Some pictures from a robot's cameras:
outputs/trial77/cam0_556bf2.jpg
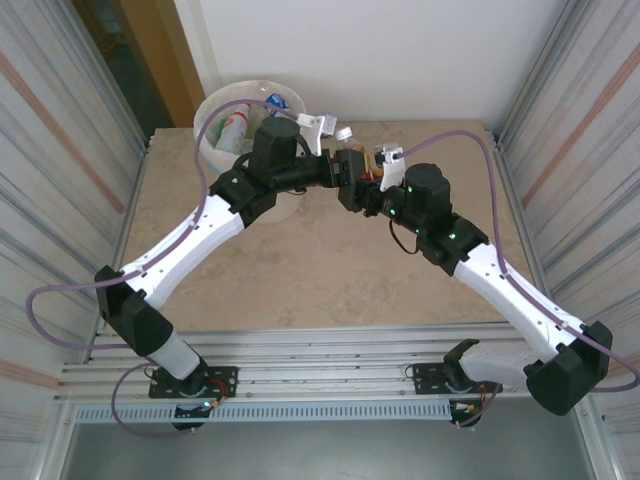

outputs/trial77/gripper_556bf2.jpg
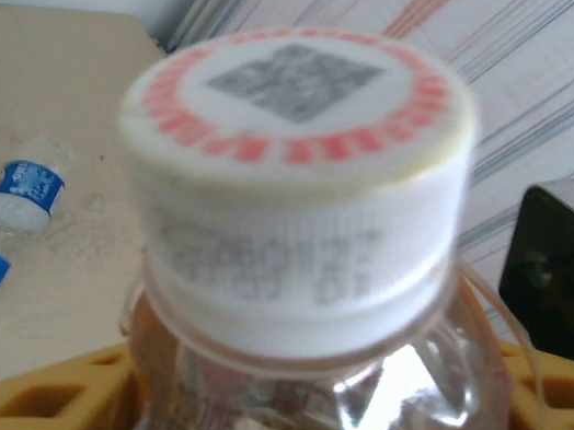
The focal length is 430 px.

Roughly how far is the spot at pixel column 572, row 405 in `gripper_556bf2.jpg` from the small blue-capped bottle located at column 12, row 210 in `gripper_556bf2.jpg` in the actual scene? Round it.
43 cm
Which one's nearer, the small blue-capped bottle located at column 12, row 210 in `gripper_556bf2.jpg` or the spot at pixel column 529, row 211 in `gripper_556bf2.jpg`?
the spot at pixel column 529, row 211 in `gripper_556bf2.jpg`
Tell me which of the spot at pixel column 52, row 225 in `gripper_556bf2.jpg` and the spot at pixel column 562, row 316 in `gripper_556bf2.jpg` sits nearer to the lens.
the spot at pixel column 562, row 316 in `gripper_556bf2.jpg`
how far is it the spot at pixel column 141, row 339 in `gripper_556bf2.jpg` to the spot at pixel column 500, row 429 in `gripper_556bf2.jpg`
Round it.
6 cm
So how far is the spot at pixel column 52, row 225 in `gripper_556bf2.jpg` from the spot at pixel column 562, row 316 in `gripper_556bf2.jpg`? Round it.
47 cm
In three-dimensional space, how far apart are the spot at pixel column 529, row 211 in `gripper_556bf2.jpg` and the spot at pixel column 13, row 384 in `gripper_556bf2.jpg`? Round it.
12 cm
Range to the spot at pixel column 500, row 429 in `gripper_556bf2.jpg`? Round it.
6 cm
